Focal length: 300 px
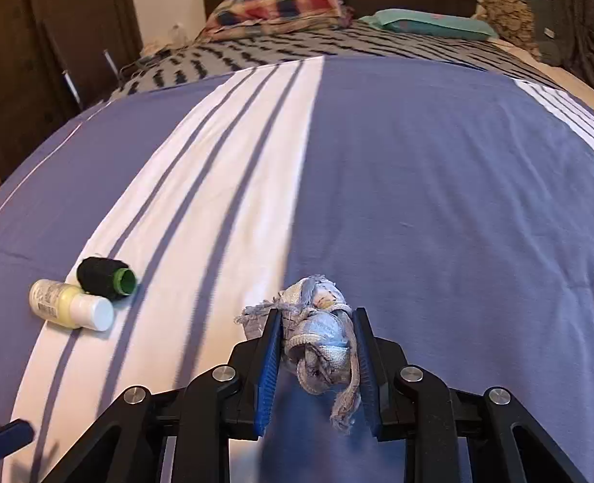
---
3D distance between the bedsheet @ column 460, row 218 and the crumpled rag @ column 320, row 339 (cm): 15.3
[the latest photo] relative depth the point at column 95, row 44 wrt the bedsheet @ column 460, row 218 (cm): 89.7
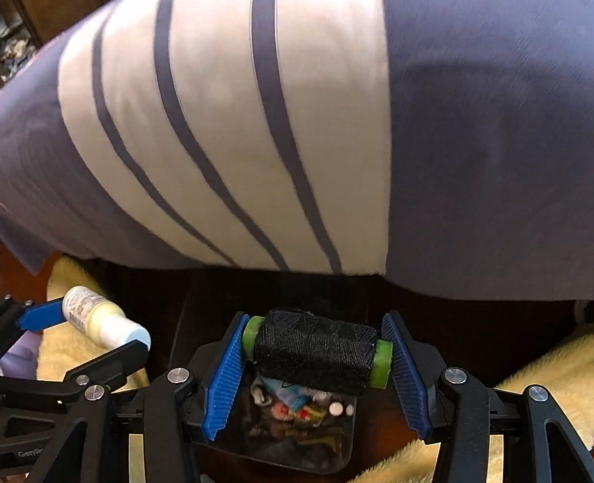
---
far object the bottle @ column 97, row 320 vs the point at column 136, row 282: point at column 136, row 282
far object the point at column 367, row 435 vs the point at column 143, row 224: point at column 367, row 435
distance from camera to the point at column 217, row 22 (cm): 10.1
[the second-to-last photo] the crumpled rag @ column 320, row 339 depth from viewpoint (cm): 10.1
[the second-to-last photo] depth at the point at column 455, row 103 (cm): 35.2
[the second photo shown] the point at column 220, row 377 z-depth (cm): 7.8
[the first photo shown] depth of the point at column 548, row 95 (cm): 44.1
